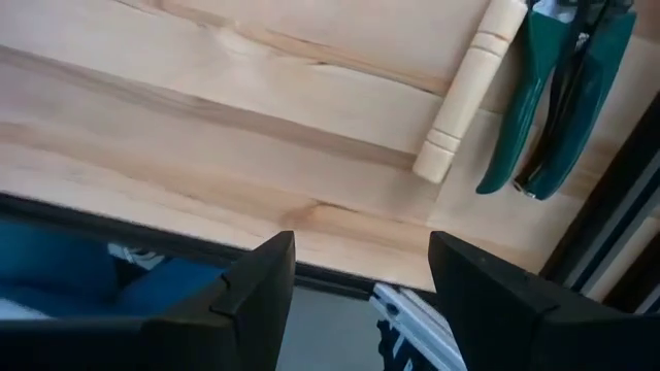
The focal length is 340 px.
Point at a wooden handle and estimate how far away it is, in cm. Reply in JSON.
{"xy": [500, 40], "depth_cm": 16.1}
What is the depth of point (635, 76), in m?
0.172
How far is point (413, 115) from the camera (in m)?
0.185
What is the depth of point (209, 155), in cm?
20.2
